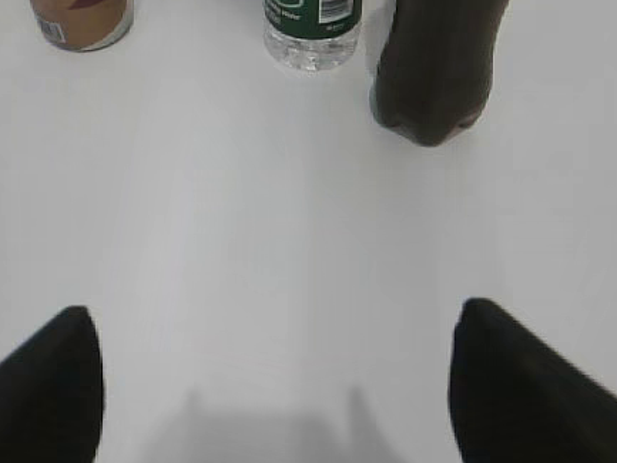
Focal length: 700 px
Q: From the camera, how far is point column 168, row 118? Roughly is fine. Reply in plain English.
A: 0.38 m from the camera.
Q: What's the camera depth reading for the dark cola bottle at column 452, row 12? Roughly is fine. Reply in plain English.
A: That's 0.30 m.
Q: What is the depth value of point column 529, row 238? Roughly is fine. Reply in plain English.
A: 0.33 m, roughly.
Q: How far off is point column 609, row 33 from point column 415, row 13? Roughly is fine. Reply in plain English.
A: Around 0.18 m, point to point.
